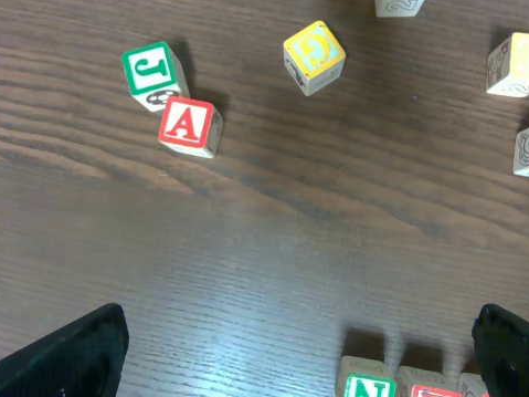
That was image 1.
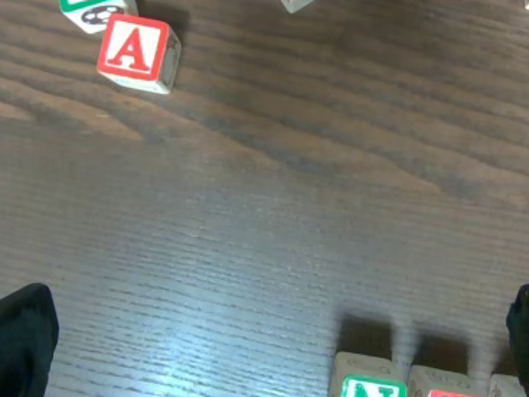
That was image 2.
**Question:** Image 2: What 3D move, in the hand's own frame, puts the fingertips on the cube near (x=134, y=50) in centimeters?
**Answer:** left: 6.8 centimetres, up: 1.6 centimetres and forward: 14.9 centimetres

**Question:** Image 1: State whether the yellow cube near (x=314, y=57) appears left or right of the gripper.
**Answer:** right

